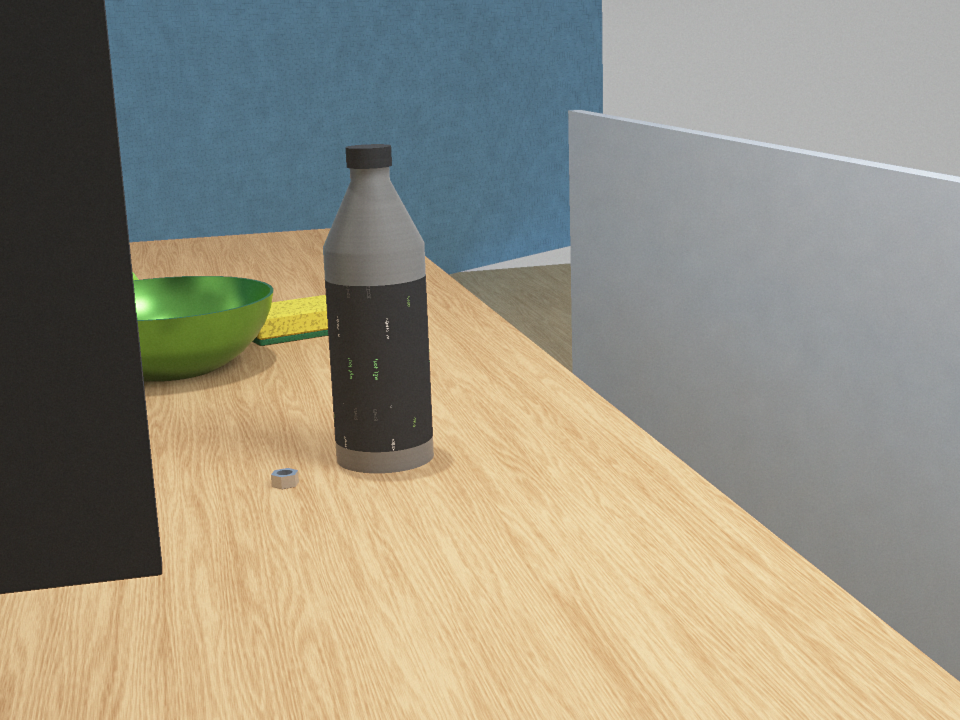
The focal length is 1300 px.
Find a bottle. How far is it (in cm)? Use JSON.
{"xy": [377, 323], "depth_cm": 84.7}
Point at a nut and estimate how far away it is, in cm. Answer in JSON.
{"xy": [284, 478], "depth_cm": 84.8}
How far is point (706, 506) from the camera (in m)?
0.80
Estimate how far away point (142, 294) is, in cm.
122.8
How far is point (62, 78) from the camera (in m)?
0.47
